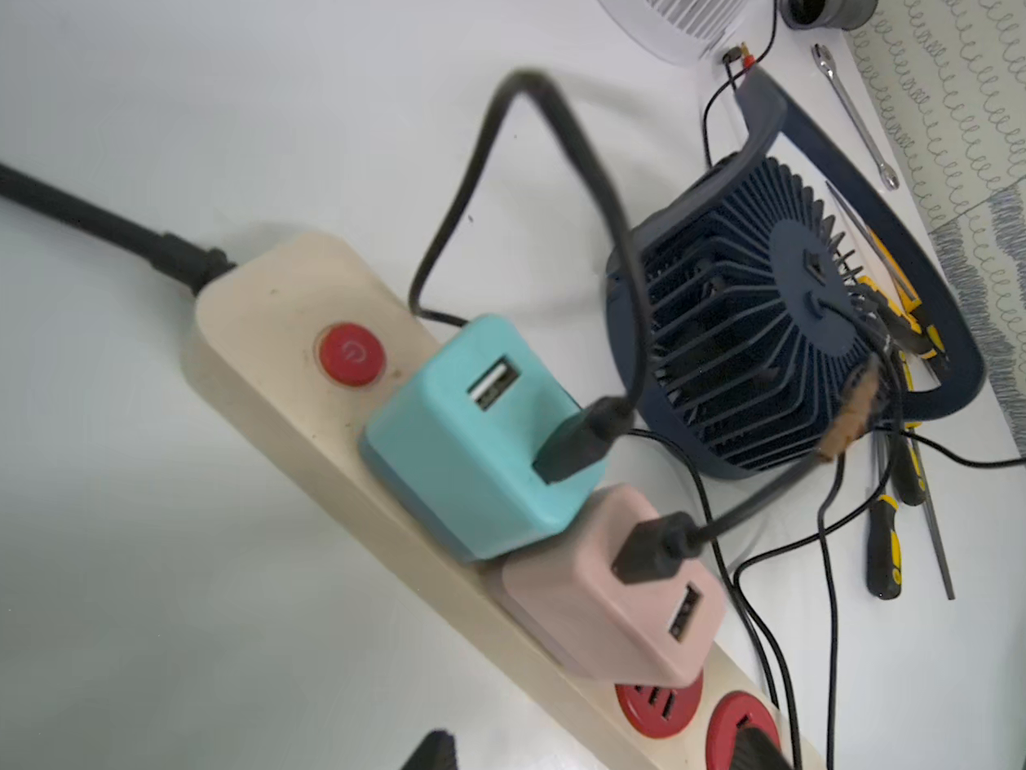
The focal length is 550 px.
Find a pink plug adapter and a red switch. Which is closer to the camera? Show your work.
Pink plug adapter: pixel (624, 632), depth: about 11.7 cm
Red switch: pixel (352, 356), depth: about 14.2 cm
Compare the depths: 11.7 < 14.2
Closer: pink plug adapter
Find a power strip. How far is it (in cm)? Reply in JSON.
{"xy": [271, 309], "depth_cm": 13.5}
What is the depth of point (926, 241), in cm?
57.9
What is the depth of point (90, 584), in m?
0.122
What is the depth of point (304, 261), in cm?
14.4
